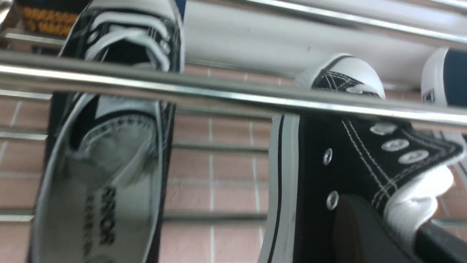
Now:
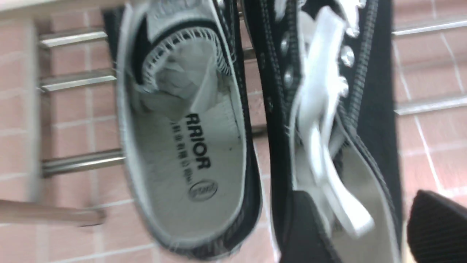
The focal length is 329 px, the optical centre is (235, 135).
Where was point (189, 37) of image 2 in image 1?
[132, 122]
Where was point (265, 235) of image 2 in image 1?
out of view
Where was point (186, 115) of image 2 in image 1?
[104, 188]
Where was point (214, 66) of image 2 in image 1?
[146, 148]
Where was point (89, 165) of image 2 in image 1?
out of view
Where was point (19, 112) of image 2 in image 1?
out of view
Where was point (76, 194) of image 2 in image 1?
out of view
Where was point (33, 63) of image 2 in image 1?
out of view
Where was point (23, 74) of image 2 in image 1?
out of view
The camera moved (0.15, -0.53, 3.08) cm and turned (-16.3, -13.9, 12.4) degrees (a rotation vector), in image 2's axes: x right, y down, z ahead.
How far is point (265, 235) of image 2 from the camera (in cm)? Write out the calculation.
Match in image 1: out of view, so can't triangulate
Estimated depth: about 28.0 cm
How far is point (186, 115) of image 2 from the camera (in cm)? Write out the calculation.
Match in image 1: (104, 188)
Lens distortion: small
Without the rotation = (104, 188) rotated by (16.3, 13.9, -12.4) degrees = (194, 110)
Parallax in x = 194 - 186 = 8 px, too small to triangulate
Estimated depth: about 19.9 cm
